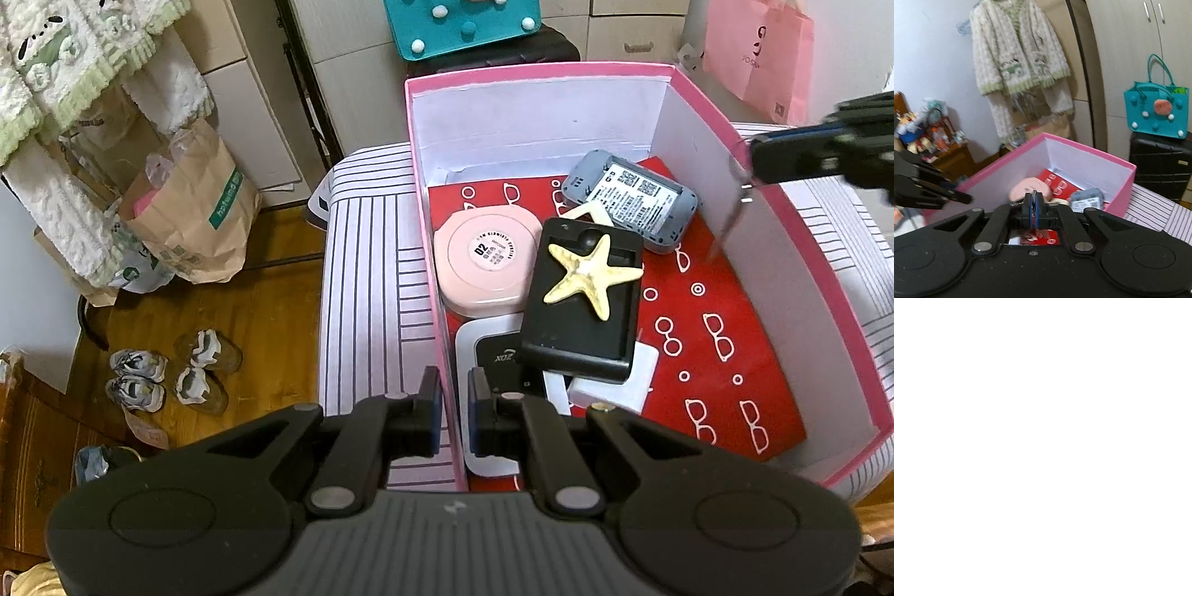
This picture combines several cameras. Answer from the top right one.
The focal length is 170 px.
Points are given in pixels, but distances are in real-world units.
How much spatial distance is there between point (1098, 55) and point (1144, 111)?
48.4 centimetres

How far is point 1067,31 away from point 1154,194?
109.5 cm

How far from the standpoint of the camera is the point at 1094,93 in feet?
3.845

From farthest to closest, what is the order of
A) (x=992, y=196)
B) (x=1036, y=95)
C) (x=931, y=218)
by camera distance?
1. (x=1036, y=95)
2. (x=992, y=196)
3. (x=931, y=218)

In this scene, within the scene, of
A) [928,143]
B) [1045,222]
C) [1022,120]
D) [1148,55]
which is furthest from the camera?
[1022,120]

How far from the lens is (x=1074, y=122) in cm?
139.0

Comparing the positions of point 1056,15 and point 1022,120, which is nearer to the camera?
point 1056,15

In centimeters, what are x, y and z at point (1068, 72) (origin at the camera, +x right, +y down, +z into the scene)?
(17.1, -50.2, 102.5)

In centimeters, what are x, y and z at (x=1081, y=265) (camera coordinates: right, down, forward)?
(1.3, 3.8, 4.6)

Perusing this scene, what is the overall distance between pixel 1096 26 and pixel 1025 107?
104.2 cm

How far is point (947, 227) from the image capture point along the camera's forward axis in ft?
0.216

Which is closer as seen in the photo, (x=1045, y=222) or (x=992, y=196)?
(x=1045, y=222)

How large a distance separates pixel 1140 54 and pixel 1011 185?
86.0 centimetres

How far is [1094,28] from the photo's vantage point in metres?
0.743

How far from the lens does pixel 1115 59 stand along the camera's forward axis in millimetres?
774

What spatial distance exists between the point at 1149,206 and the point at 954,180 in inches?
48.16

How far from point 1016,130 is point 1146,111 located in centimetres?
80.8

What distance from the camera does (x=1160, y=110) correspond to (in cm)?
57.6

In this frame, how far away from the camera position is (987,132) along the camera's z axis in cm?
163.6

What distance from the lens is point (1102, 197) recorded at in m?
0.293

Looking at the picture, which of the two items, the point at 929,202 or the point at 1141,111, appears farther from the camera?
the point at 1141,111

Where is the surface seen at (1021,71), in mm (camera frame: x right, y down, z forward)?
(-117, -454, 912)

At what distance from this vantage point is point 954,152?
109.2 centimetres
